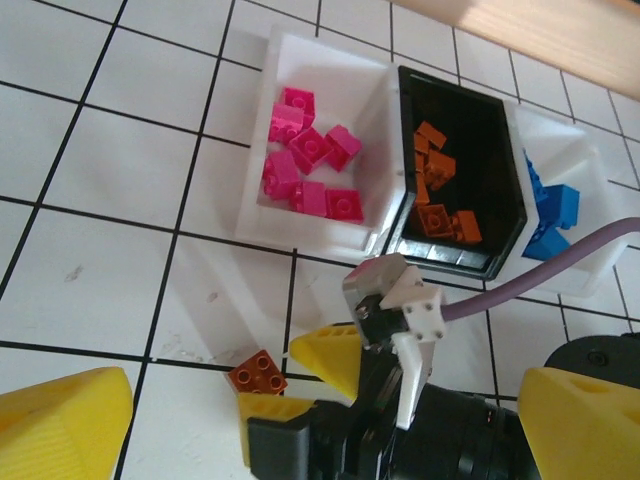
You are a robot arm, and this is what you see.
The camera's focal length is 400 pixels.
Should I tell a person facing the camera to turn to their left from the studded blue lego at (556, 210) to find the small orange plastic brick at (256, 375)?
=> no
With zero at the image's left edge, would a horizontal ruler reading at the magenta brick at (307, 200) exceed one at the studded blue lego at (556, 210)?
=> no
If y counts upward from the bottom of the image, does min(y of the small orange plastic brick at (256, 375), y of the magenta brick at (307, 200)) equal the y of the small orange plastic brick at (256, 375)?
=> yes
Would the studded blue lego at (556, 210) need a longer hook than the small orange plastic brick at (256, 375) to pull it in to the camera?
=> yes
